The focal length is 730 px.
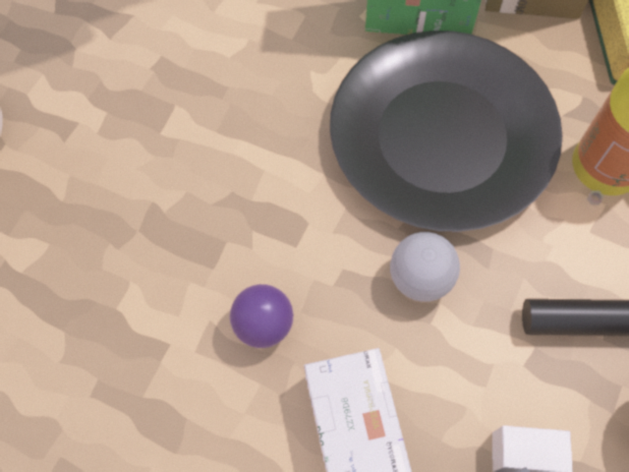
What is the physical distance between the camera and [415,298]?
487 millimetres

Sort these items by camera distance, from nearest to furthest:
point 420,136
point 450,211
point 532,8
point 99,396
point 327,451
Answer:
point 327,451, point 99,396, point 450,211, point 420,136, point 532,8

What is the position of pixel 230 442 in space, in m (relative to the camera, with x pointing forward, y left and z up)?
(0.476, 0.055, -0.136)

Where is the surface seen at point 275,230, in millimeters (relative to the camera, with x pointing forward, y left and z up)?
(533, 29, 4)

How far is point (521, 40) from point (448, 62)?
70mm

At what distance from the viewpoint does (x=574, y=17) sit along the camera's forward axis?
0.60 metres

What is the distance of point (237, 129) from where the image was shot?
0.57m

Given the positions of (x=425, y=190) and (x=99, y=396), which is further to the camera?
(x=425, y=190)

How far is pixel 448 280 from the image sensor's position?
47.7 cm

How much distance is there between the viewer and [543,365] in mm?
492

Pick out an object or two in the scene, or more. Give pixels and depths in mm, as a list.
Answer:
- plate (445,131): 558 mm

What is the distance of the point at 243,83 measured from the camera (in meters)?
0.58

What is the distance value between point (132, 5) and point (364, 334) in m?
0.34

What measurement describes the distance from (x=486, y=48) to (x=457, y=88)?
0.127ft

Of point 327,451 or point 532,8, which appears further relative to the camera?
point 532,8

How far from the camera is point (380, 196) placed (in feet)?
1.72

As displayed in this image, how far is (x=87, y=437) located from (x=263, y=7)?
14.45 inches

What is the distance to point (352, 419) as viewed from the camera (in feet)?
1.45
